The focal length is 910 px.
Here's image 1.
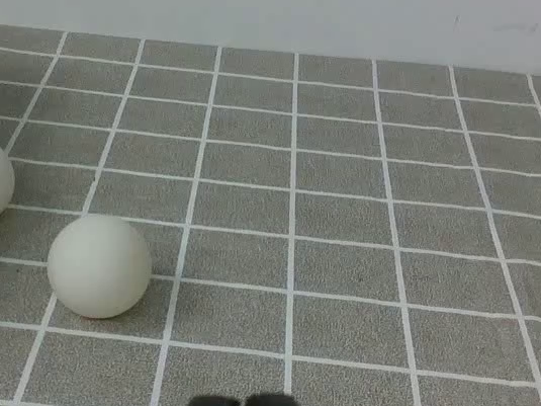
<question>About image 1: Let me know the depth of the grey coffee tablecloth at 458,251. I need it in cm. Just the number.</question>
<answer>44</answer>
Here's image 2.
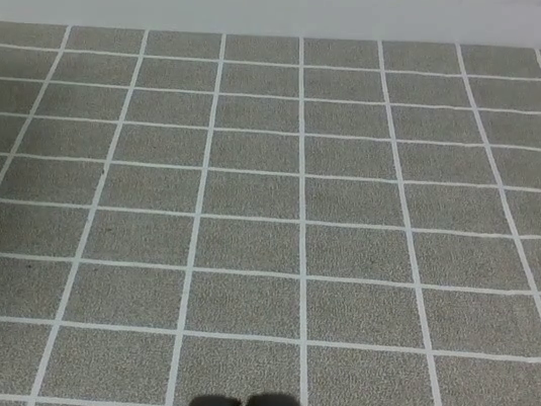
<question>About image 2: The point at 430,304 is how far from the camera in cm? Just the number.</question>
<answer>39</answer>
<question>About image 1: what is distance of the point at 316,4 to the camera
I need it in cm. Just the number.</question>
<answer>58</answer>
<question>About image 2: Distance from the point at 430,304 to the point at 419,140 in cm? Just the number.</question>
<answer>13</answer>
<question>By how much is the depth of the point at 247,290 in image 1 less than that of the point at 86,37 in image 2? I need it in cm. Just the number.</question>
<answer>17</answer>
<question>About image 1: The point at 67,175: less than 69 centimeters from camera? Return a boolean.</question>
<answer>true</answer>
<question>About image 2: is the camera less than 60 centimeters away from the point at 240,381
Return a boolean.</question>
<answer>true</answer>
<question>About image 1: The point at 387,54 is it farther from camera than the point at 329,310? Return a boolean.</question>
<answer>true</answer>
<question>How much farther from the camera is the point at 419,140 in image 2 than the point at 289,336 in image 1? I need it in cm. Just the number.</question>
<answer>13</answer>
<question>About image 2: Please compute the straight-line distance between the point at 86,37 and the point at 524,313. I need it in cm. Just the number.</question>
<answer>32</answer>
